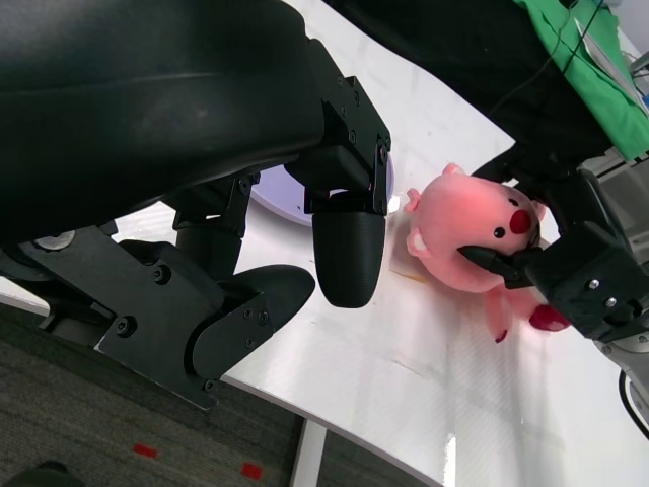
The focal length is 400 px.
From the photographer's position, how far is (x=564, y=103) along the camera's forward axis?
90.7 cm

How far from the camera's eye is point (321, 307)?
32.0 centimetres

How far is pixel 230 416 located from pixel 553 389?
645 mm

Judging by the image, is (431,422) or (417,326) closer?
(431,422)

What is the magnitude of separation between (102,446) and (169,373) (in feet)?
2.600

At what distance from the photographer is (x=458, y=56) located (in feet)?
2.919

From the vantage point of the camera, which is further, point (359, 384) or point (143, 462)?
point (143, 462)

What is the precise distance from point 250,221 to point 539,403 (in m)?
0.353

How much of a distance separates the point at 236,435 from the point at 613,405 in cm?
67.6

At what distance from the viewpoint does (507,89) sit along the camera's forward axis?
0.915m

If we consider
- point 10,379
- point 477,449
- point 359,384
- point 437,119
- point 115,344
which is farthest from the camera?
point 10,379

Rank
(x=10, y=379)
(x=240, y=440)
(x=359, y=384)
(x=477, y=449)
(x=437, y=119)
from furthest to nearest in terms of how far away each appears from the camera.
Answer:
(x=240, y=440)
(x=10, y=379)
(x=437, y=119)
(x=477, y=449)
(x=359, y=384)

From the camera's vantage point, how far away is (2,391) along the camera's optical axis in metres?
0.669

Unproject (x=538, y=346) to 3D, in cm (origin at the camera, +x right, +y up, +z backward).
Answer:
(24.2, -11.9, -46.2)

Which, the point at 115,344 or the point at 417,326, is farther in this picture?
the point at 417,326

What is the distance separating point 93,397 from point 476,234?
2.436 feet

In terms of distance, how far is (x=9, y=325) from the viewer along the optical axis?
713mm

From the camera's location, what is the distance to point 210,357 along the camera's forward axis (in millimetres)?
99

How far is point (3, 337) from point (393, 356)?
0.730 m

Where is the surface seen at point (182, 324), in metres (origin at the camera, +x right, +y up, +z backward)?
(-0.034, -0.019, -0.093)

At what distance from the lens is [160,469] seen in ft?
2.428

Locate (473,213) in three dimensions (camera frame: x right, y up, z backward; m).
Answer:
(0.118, 0.025, -0.331)

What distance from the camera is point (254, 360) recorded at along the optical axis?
272mm
